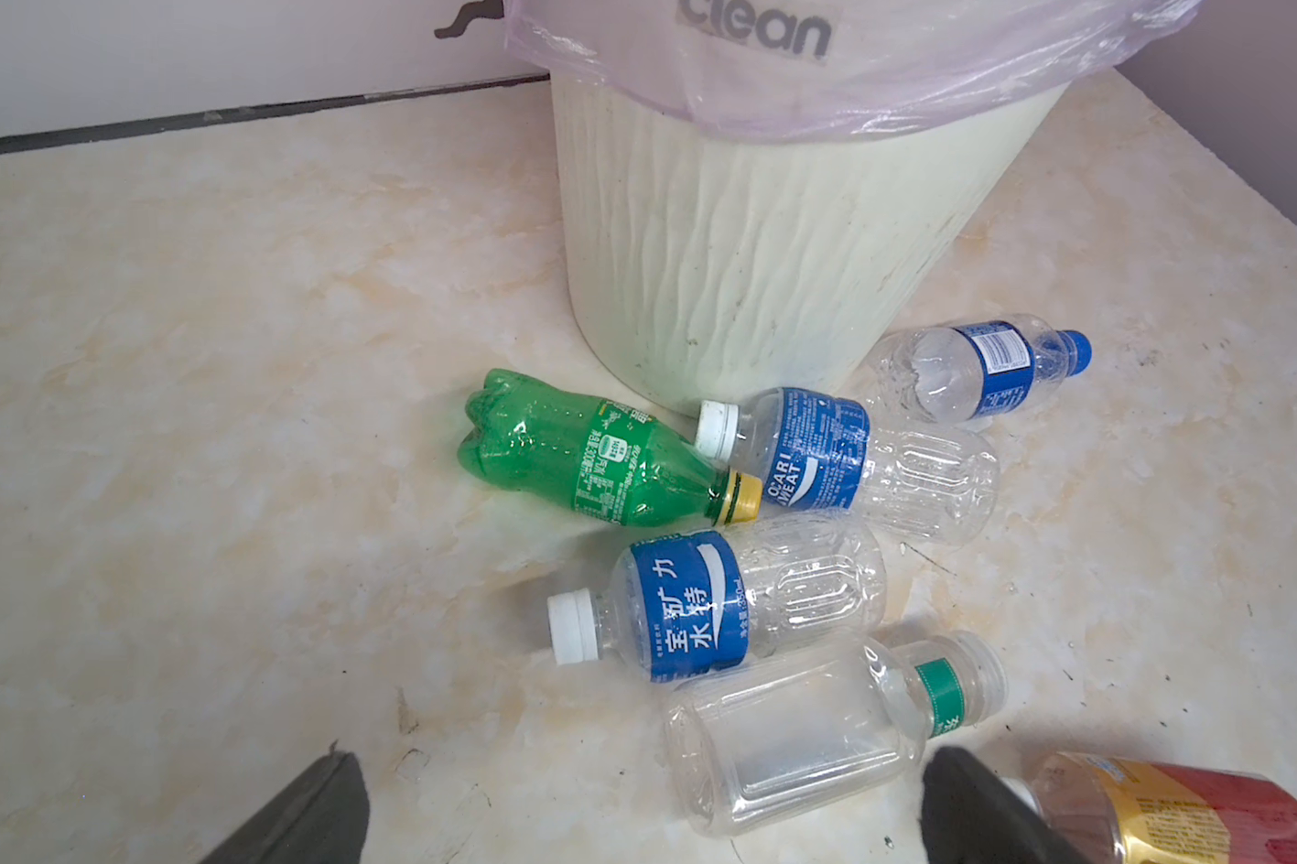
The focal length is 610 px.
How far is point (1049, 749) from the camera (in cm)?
31.8
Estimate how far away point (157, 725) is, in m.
0.284
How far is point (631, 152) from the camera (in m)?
0.255
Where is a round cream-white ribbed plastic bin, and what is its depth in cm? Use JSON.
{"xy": [746, 253], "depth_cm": 26.7}
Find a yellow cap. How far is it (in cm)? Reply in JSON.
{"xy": [746, 486], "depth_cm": 32.0}
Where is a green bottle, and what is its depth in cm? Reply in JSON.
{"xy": [575, 448], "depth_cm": 31.0}
